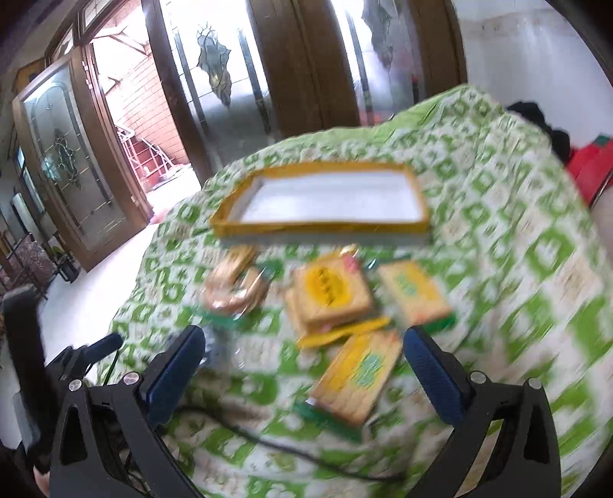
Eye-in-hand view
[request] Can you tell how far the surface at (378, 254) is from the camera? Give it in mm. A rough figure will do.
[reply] 276 millimeters
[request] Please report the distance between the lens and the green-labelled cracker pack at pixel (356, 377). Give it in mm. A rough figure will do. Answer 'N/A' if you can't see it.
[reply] 164 millimeters
